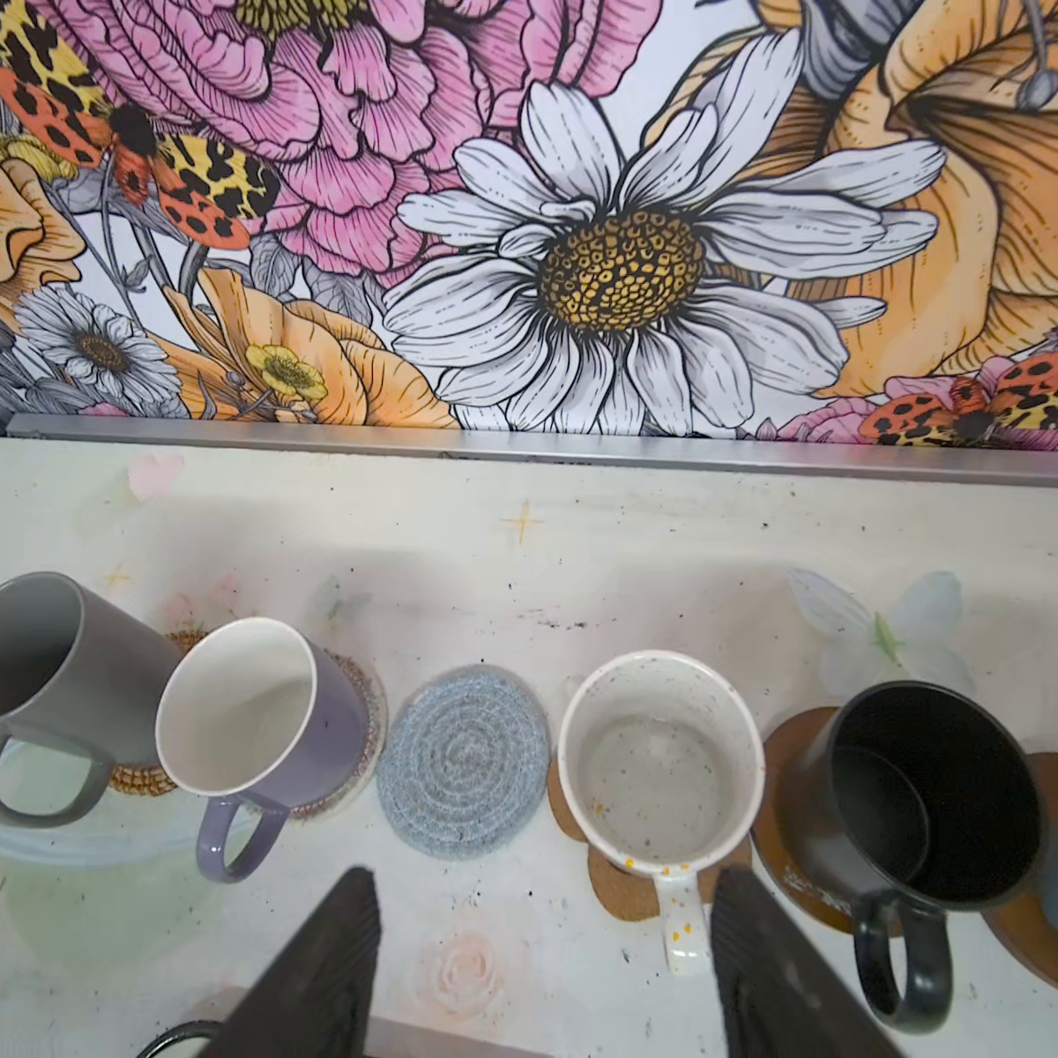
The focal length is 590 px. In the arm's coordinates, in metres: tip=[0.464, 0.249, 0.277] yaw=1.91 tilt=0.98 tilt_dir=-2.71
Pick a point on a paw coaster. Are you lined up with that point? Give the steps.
Paw coaster: at (616, 889)
Where the gripper would land, going straight down: (605, 907)
Gap right in the picture ≈ 0.006 m
Gap up in the picture ≈ 0.008 m
Picture right, in the arm's axes = (cos(yaw), sin(yaw)) = (cos(1.91), sin(1.91)) = (-0.333, 0.943)
Picture up, in the arm's axes = (-sin(yaw), cos(yaw)) = (-0.943, -0.333)
Move = gap right * picture right + gap up * picture up = 0.006 * (-0.333, 0.943) + 0.008 * (-0.943, -0.333) = (-0.010, 0.003) m
Target = tip + move = (0.464, 0.249) + (-0.010, 0.003) = (0.454, 0.252) m
Length of the move = sqrt((-0.010)^2 + 0.003^2) = 0.010 m
Lined up (within 0.02 m)? 0.010 < 0.02, so yes
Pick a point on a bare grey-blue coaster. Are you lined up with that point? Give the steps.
Bare grey-blue coaster: at (465, 759)
Where the gripper would land, going straight down: (605, 907)
Gap right in the picture ≈ -0.083 m
Gap up in the picture ≈ 0.075 m
Picture right, in the arm's axes = (cos(yaw), sin(yaw)) = (cos(1.91), sin(1.91)) = (-0.333, 0.943)
Picture up, in the arm's axes = (-sin(yaw), cos(yaw)) = (-0.943, -0.333)
Move = gap right * picture right + gap up * picture up = -0.083 * (-0.333, 0.943) + 0.075 * (-0.943, -0.333) = (-0.043, -0.103) m
Target = tip + move = (0.464, 0.249) + (-0.043, -0.103) = (0.421, 0.146) m
Length of the move = sqrt((-0.043)^2 + (-0.103)^2) = 0.112 m
Lined up (within 0.02 m)? 0.112 >= 0.02, so no
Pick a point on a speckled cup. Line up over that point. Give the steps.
Speckled cup: at (659, 761)
Where the gripper would land, going straight down: (605, 907)
Gap right in the picture ≈ 0.035 m
Gap up in the picture ≈ 0.068 m
Picture right, in the arm's axes = (cos(yaw), sin(yaw)) = (cos(1.91), sin(1.91)) = (-0.333, 0.943)
Picture up, in the arm's axes = (-sin(yaw), cos(yaw)) = (-0.943, -0.333)
Move = gap right * picture right + gap up * picture up = 0.035 * (-0.333, 0.943) + 0.068 * (-0.943, -0.333) = (-0.076, 0.010) m
Target = tip + move = (0.464, 0.249) + (-0.076, 0.010) = (0.388, 0.259) m
Length of the move = sqrt((-0.076)^2 + 0.010^2) = 0.077 m
Already lined up (within 0.02 m)? 0.077 >= 0.02, so no
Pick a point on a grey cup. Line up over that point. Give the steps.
Grey cup: at (26, 668)
Where the gripper would land, going straight down: (605, 907)
Gap right in the picture ≈ -0.331 m
Gap up in the picture ≈ 0.117 m
Picture right, in the arm's axes = (cos(yaw), sin(yaw)) = (cos(1.91), sin(1.91)) = (-0.333, 0.943)
Picture up, in the arm's axes = (-sin(yaw), cos(yaw)) = (-0.943, -0.333)
Move = gap right * picture right + gap up * picture up = -0.331 * (-0.333, 0.943) + 0.117 * (-0.943, -0.333) = (0.000, -0.351) m
Target = tip + move = (0.464, 0.249) + (0.000, -0.351) = (0.464, -0.102) m
Length of the move = sqrt(0.000^2 + (-0.351)^2) = 0.351 m
Already lined up (within 0.02 m)? 0.351 >= 0.02, so no
